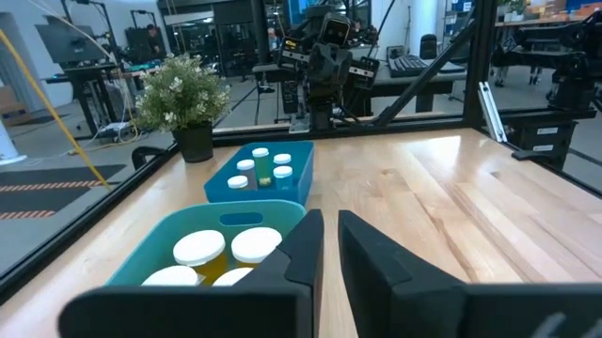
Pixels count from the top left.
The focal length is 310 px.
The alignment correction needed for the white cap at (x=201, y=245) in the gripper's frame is 4.0 in to the left and 3.9 in down.
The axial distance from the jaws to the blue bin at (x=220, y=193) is 10.0 in.
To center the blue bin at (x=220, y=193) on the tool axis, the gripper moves 4.5 in to the left and 4.0 in down.
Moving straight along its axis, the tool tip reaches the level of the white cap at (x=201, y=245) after 5.4 in.
